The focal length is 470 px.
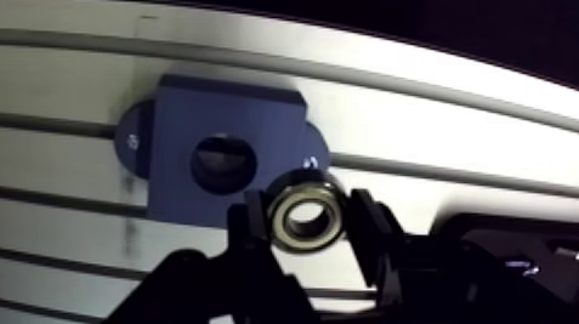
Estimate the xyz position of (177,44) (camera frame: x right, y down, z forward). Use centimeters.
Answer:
(-5.8, -6.3, 23.6)

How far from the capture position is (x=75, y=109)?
0.780 ft

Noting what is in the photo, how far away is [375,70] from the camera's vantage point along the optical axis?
25.2cm

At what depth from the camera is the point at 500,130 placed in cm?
27.9

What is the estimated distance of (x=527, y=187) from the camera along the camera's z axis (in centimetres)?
30.7

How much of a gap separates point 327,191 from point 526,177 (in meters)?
0.196

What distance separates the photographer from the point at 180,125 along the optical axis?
8.89 inches

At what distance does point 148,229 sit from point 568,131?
29.3 centimetres

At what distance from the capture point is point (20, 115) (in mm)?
240

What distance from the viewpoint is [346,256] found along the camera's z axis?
304mm

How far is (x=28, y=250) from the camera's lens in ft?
0.891

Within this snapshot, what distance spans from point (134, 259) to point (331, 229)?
0.523 ft

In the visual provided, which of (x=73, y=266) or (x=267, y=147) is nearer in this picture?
(x=267, y=147)

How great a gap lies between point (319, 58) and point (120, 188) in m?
0.136

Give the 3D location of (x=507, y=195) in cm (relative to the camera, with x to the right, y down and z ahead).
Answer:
(15.4, 2.3, 30.2)

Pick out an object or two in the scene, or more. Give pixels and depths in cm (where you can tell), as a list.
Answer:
- blue housing [199,124]: 22.7 cm
- bearing [305,220]

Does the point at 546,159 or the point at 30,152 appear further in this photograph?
the point at 546,159

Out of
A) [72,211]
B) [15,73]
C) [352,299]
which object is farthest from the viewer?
[352,299]
